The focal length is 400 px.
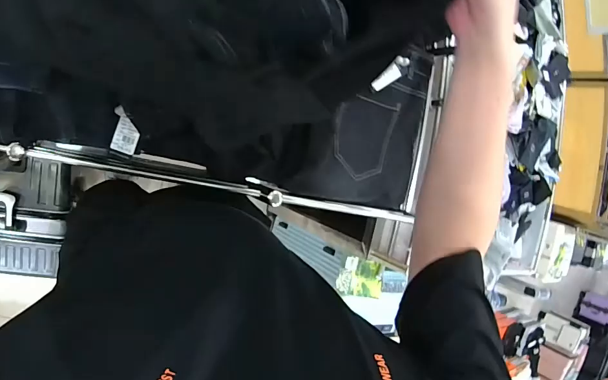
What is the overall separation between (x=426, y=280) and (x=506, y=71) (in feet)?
0.696

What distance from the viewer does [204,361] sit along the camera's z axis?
0.223m

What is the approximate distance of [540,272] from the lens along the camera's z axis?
6.020 ft

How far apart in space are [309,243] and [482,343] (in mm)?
916

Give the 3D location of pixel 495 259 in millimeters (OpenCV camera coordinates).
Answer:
(559, 194, 1038)

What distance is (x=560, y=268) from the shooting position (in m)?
1.923

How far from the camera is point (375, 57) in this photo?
1.376 ft

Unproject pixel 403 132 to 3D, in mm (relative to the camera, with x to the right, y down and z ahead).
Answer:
(206, -114, 787)

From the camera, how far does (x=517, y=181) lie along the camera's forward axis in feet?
3.355

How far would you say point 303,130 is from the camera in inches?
26.71

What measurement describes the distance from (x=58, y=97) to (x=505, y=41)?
0.538 metres

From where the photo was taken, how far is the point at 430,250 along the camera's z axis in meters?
0.407

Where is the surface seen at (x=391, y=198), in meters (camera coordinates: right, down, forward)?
(0.183, 0.018, 0.817)

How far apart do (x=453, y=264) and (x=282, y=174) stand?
0.377 m

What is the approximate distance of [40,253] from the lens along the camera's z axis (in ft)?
2.181

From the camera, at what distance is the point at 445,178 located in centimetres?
38.0
